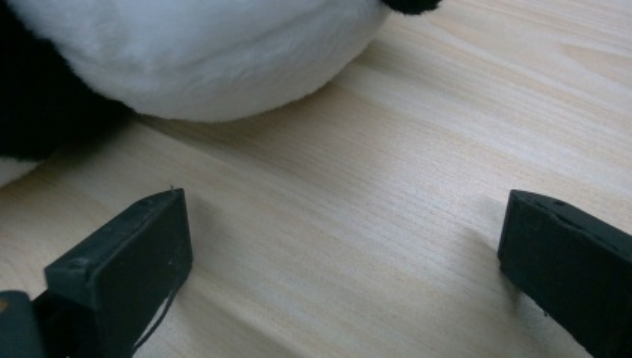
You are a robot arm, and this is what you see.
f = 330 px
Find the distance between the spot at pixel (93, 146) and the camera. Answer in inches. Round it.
6 inches
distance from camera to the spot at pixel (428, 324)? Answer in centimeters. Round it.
10 centimeters
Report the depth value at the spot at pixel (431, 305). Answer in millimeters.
104 millimeters
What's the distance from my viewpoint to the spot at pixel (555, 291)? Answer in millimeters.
70 millimeters
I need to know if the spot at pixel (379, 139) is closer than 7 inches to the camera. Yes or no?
Yes
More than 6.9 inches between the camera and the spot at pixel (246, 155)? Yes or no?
No
